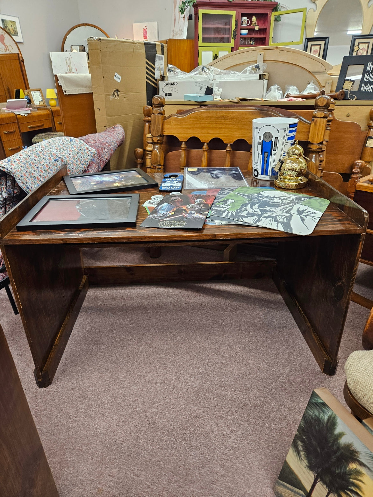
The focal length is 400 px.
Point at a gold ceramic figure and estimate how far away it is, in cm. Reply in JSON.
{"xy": [293, 169], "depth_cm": 168.3}
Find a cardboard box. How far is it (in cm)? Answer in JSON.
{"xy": [124, 88], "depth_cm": 259.2}
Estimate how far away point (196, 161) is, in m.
2.264
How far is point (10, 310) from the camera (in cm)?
210.6
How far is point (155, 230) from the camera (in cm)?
140.8
